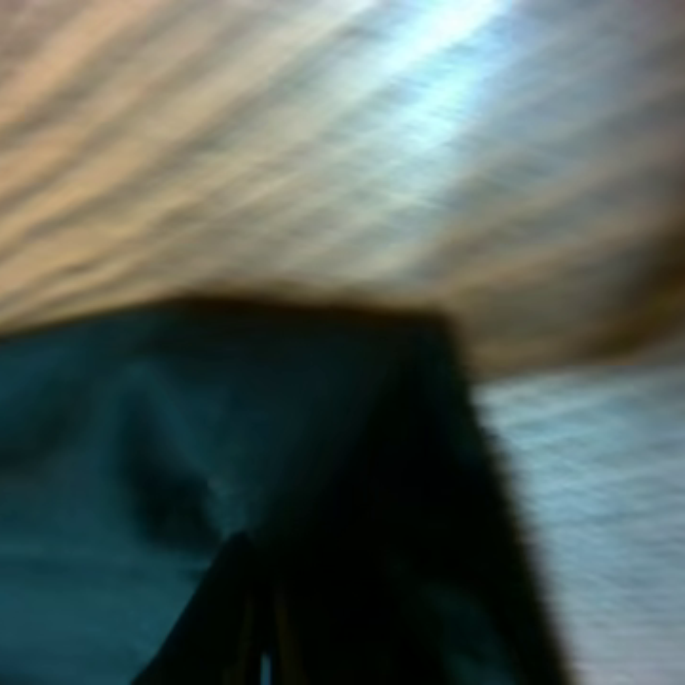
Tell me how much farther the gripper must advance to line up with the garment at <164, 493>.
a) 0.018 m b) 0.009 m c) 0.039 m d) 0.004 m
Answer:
c) 0.039 m
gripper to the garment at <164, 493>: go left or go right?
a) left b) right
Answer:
a) left
